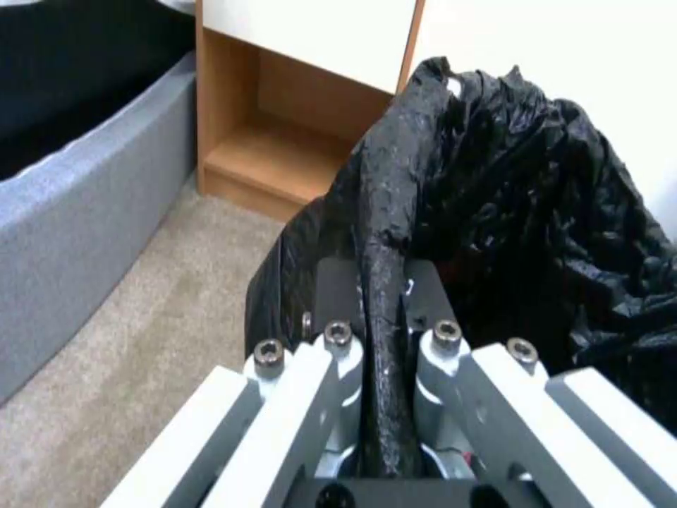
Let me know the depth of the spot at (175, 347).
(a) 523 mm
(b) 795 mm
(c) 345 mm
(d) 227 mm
(a)
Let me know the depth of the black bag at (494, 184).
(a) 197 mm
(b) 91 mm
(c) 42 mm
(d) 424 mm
(a)
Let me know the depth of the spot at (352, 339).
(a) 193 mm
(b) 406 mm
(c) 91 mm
(c)
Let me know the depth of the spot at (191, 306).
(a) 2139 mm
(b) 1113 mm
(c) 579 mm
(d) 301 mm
(c)
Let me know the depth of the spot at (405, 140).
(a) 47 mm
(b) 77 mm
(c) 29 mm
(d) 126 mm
(d)
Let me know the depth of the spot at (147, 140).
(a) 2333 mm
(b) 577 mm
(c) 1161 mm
(b)
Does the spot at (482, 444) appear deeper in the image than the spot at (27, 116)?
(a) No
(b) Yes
(a)
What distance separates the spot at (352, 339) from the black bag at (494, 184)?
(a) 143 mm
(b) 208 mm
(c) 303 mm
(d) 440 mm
(a)
